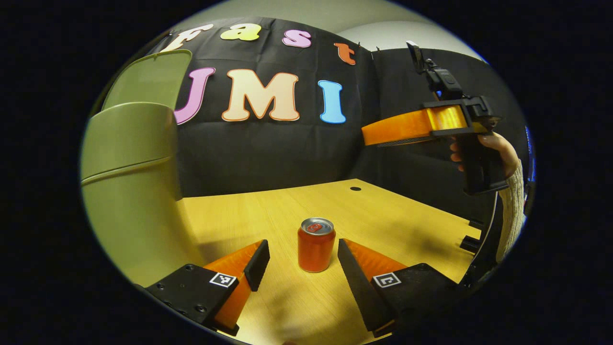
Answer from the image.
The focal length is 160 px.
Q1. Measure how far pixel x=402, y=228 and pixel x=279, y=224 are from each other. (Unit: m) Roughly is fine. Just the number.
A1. 0.36

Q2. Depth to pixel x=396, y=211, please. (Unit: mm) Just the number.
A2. 461

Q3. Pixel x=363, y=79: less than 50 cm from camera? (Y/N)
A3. N

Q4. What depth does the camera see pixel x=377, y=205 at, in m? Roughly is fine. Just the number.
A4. 0.51

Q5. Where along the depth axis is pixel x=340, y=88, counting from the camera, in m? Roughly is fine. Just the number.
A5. 0.71

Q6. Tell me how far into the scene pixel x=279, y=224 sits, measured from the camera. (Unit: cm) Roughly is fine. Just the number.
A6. 39

